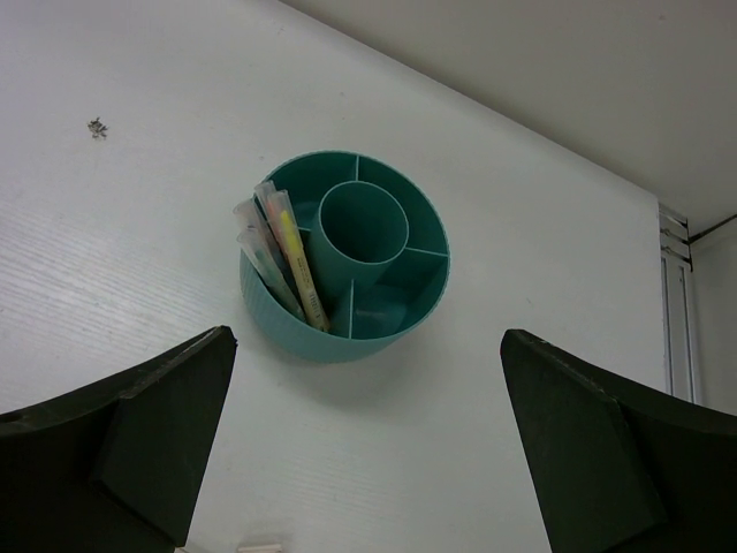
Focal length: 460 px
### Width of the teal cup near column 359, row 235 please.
0.071 m.

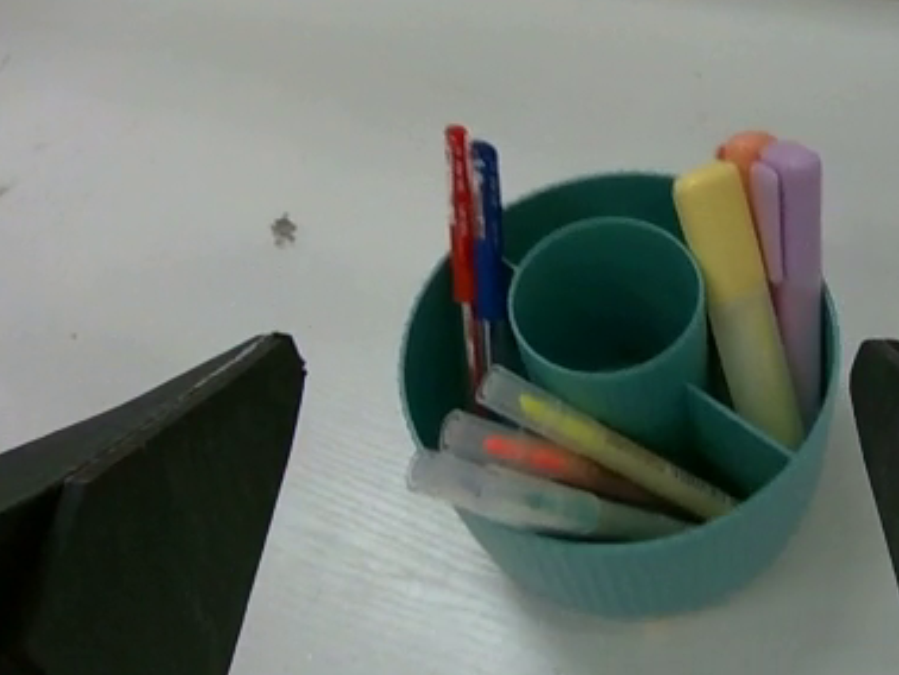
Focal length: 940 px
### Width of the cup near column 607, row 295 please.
0.068 m.

